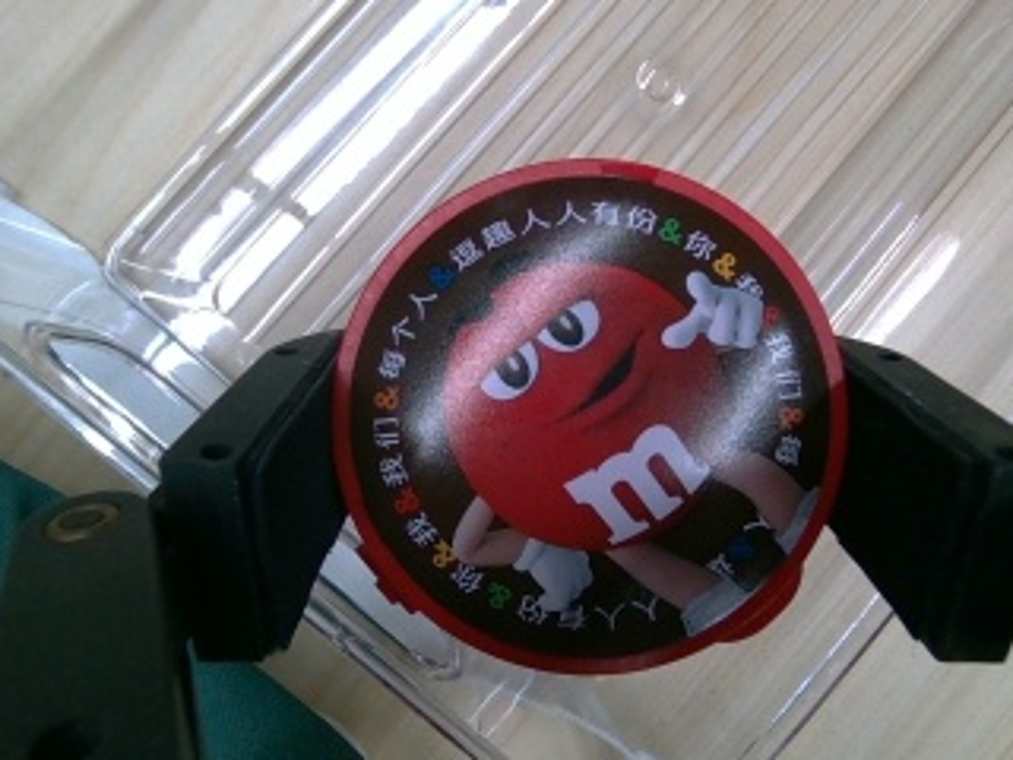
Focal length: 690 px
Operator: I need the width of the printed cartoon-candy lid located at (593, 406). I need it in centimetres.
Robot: about 5.6 centimetres
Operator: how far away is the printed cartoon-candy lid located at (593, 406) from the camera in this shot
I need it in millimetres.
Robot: about 74 millimetres
